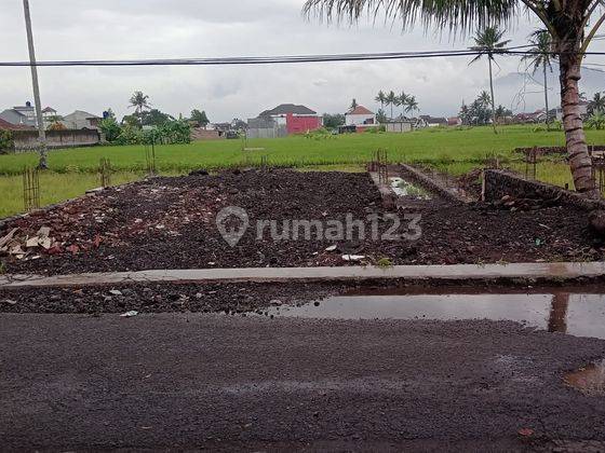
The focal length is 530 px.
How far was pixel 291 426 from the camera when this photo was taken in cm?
326

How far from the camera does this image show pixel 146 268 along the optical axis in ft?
24.3

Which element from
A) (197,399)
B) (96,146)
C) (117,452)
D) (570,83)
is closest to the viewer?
(117,452)

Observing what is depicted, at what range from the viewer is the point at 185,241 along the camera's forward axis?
9.03 metres

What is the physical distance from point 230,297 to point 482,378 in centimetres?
309

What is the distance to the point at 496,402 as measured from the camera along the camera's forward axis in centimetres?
342

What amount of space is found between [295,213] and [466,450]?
8.79 meters

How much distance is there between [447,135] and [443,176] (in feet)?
99.6

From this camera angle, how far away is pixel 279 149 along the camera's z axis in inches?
1401

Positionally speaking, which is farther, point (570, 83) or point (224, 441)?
point (570, 83)

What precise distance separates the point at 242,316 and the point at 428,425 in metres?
2.64

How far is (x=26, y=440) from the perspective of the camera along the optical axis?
3260mm

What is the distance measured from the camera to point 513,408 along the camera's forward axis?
3.34 metres

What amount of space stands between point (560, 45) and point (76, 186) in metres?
14.8

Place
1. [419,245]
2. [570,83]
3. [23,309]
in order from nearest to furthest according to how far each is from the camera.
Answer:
[23,309] → [419,245] → [570,83]

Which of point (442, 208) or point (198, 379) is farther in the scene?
point (442, 208)

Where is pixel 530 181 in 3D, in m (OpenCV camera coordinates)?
(5.29, -1.04, 12.07)

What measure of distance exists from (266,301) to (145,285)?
1667 millimetres

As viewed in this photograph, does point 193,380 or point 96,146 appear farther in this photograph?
point 96,146

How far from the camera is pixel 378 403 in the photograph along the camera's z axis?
349cm

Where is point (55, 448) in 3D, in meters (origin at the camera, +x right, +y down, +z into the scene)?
(-1.46, 1.31, 3.17)

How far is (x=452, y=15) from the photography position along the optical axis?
9491 mm

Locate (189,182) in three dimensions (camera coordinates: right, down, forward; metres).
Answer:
(-3.30, -1.28, 15.59)
